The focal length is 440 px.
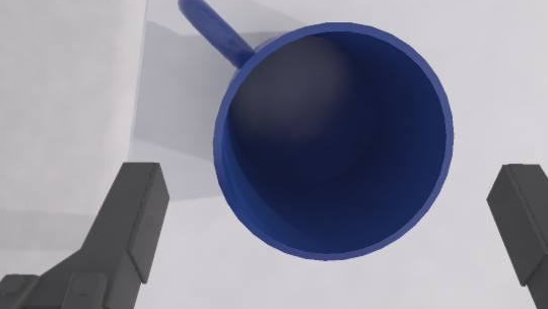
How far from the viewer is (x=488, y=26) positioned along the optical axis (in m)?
0.246

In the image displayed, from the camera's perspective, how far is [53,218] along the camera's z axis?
1.125 meters

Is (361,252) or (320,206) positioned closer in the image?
(361,252)

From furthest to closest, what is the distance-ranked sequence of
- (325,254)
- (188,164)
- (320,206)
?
(188,164)
(320,206)
(325,254)

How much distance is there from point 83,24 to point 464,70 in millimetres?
972

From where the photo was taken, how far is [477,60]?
25.1 centimetres

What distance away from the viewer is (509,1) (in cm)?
24.4

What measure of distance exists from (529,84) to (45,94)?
3.461ft

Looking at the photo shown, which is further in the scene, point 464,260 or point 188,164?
point 464,260

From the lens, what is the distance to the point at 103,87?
1056mm

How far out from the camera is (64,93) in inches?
41.49

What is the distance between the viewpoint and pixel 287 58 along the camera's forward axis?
0.240 metres

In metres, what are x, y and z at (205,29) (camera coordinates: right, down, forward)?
(-0.025, -0.045, 0.161)

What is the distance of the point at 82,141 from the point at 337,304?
95.3cm

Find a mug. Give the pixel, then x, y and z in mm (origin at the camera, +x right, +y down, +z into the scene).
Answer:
(327, 135), at (31, -11, 252)

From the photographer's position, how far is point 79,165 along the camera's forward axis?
1.097 metres

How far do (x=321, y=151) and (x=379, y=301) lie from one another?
0.360 feet

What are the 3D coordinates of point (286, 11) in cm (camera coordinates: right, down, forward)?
(0.7, -7.7, 23.8)
